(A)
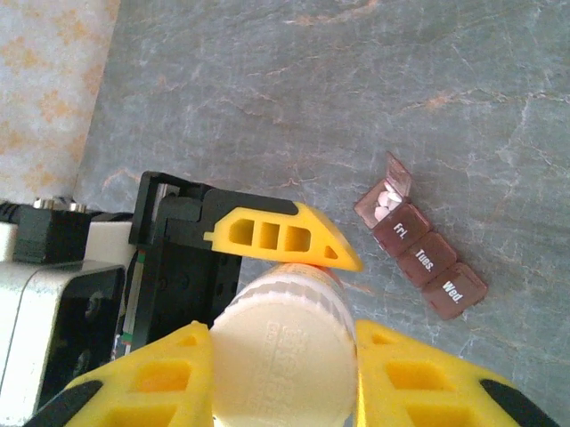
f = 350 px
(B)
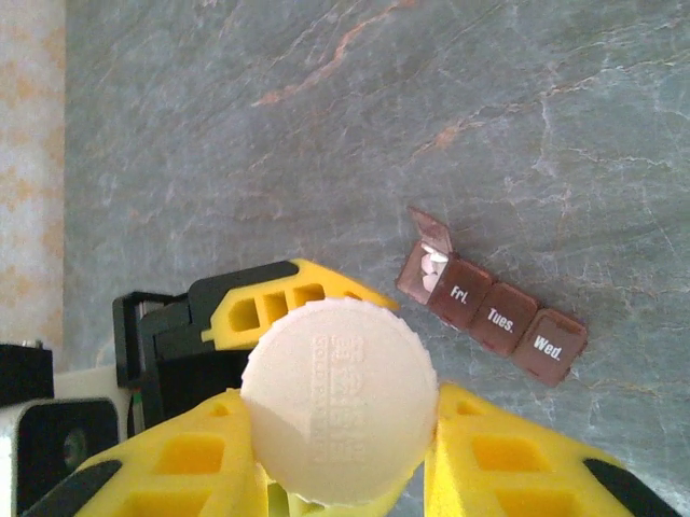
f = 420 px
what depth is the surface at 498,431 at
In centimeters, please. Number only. 7.1
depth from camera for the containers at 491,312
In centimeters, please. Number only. 24.9
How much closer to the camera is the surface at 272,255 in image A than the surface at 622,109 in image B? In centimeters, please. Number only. 8.4
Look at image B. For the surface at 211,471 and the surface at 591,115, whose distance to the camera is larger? surface at 591,115
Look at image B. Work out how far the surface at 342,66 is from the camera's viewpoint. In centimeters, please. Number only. 32.3
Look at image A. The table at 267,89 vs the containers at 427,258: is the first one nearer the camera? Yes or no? no
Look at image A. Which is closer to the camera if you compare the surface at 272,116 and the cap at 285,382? cap at 285,382
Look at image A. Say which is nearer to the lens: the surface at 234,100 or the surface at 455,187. surface at 455,187
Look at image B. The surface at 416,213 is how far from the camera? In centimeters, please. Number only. 23.6
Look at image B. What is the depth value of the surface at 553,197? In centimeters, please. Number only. 24.8
